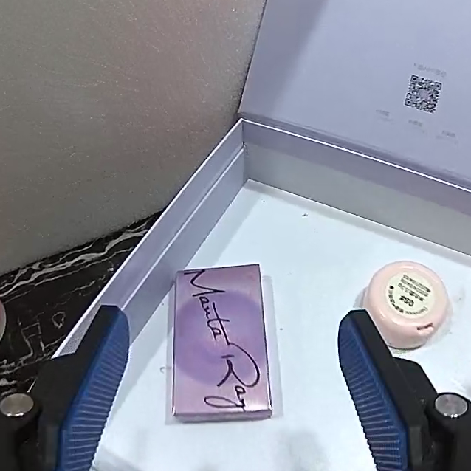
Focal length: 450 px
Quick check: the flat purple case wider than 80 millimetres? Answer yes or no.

No

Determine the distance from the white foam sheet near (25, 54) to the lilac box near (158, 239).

124 millimetres

